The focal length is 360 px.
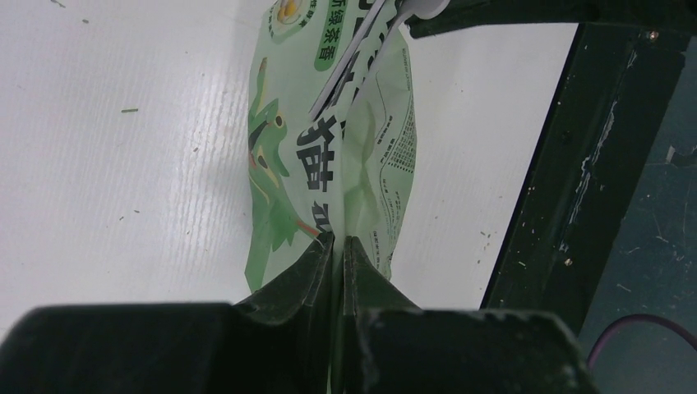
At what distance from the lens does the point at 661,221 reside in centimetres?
40.5

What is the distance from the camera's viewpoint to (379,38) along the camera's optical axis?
0.446 ft

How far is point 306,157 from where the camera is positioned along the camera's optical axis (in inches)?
5.73

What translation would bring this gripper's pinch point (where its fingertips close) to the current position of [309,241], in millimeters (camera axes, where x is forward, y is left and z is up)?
(4, 14, -1)

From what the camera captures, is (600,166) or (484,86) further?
(600,166)

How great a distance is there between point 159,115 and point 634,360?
1.943ft

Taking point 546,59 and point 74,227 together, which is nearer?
point 74,227

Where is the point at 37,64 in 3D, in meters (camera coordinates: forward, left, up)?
(0.237, 0.213, 0.092)

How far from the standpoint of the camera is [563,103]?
0.346 meters

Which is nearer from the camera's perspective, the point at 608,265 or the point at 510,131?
the point at 510,131

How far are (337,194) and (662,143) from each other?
42.6 cm

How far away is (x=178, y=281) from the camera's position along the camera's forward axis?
288 mm

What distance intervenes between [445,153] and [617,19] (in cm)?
21.8

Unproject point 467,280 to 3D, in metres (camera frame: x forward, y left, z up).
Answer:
(0.358, -0.115, -0.080)

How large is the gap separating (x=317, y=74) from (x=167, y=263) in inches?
8.33

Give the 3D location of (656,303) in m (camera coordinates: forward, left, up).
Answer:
(0.431, -0.370, -0.125)

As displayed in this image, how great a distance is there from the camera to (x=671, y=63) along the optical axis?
14.34 inches

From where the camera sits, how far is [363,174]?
17.5 cm

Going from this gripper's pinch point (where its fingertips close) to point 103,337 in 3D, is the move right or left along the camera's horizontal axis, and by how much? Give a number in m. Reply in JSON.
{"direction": "left", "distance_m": 0.018}

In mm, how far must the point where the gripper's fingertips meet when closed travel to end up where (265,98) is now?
102

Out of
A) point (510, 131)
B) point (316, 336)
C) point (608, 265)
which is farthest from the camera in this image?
point (608, 265)

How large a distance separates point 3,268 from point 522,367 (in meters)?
0.351

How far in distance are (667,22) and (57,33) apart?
0.324 metres

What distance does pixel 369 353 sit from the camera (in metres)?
0.031

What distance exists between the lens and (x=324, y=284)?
95 mm

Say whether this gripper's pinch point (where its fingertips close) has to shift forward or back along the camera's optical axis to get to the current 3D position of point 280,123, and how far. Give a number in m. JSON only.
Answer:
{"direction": "forward", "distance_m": 0.029}

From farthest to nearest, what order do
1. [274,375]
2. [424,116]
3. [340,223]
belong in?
1. [424,116]
2. [340,223]
3. [274,375]
